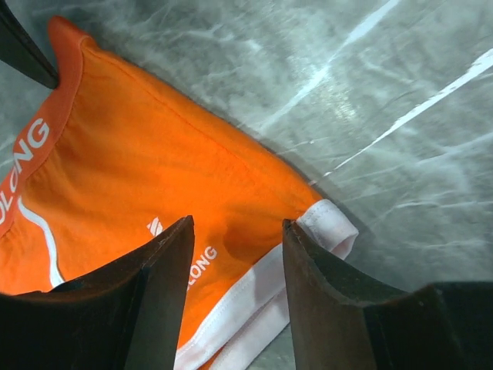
How much more forward travel do the fingers need to be level with the underwear? -> 4.4 cm
Which way is the underwear from the gripper, left or right? -> left
